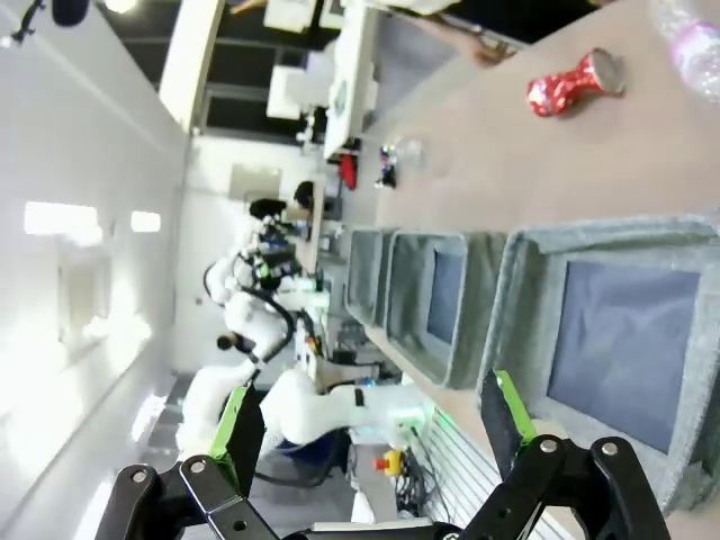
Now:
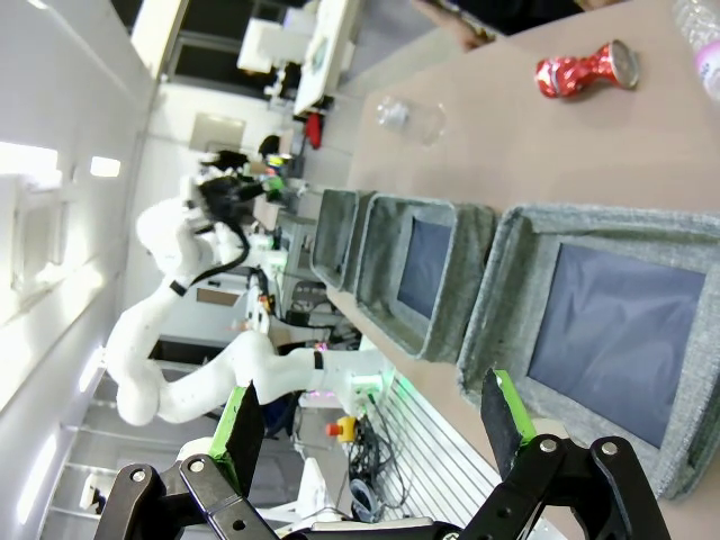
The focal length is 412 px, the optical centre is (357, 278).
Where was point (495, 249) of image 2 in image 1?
[503, 274]
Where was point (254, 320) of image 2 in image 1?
[303, 361]
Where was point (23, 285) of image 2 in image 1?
[70, 338]
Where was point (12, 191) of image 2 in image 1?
[55, 249]
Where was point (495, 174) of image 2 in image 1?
[504, 200]
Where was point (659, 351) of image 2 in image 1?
[668, 359]
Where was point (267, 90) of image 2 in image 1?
[299, 136]
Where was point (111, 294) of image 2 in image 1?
[161, 344]
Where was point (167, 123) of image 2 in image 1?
[203, 175]
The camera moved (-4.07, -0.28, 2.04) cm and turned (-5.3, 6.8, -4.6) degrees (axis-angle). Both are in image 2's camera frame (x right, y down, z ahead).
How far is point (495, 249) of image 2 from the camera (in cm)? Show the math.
Match in image 1: (503, 274)
Lens distortion: small
Without the rotation = (503, 274) rotated by (5.3, -6.8, 4.6) degrees = (452, 246)
Shift in x = 452 - 495 = -43 px
Pixels from centre = 452 - 357 = 95 px
Depth = (focal length × move right - pixels from centre × move ahead) / shift = (412 × (-4.07) - 95 × 2.04) / (-43) = (-1676.84 - 193.8) / (-43) = -1870.64 / (-43) = 43.5 cm
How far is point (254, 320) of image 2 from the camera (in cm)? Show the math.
Match in image 1: (303, 361)
Lens distortion: small
Without the rotation = (303, 361) rotated by (5.3, -6.8, 4.6) degrees = (248, 317)
Shift in x = 248 - 254 = -6 px, too small to triangulate
Estimated depth ≈ 275.8 cm
